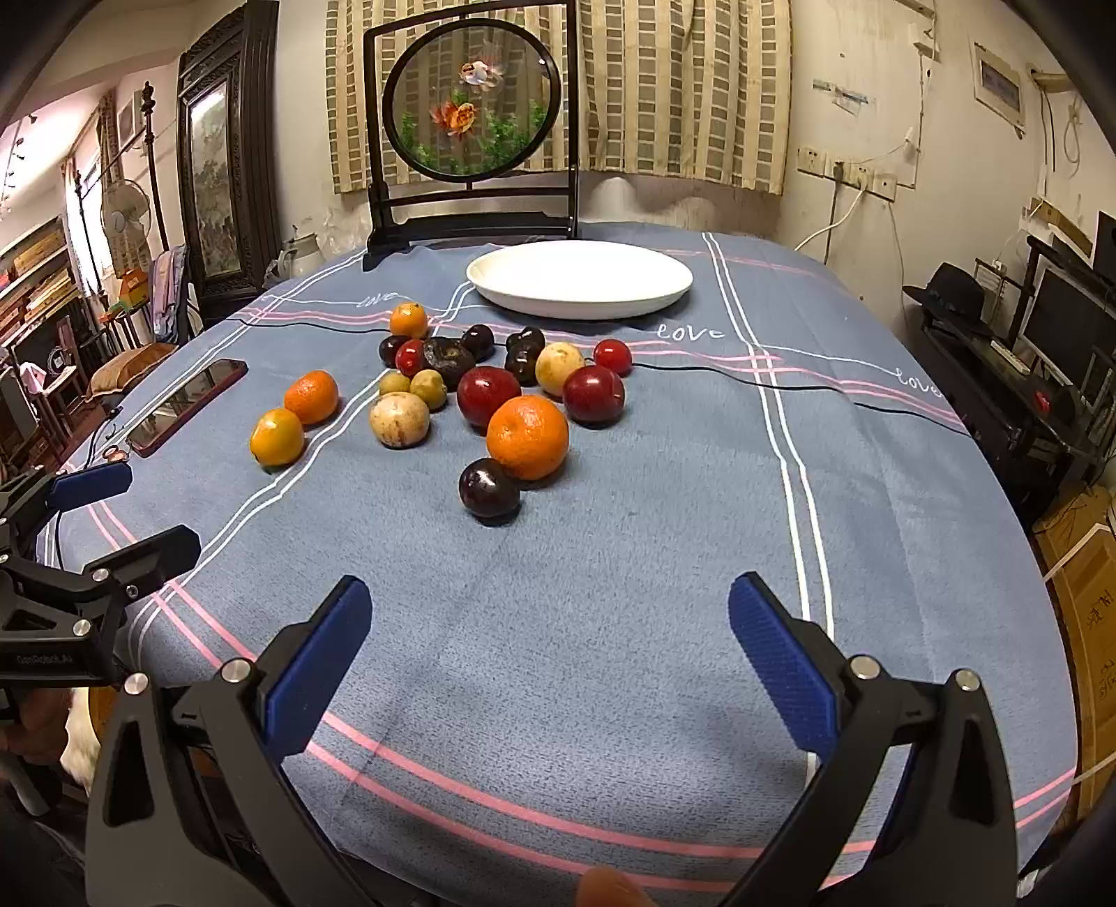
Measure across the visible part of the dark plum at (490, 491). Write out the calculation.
True size ≈ 2.7 cm
Edge pixels: (468, 511), (509, 476)
Size in the image = sqrt((509 - 468)^2 + (511 - 476)^2) = 54 px
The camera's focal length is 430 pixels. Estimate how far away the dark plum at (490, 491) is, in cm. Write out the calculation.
Distance from the camera = focal length * true size / size in the image = 430 * 2.7 / 54 = 21.5 cm
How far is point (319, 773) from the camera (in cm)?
10.4
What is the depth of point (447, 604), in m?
0.176
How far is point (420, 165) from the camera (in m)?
0.569
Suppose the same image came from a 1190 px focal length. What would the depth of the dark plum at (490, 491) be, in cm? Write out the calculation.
Distance from the camera = focal length * true size / size in the image = 1190 * 2.7 / 54 = 59.5 cm
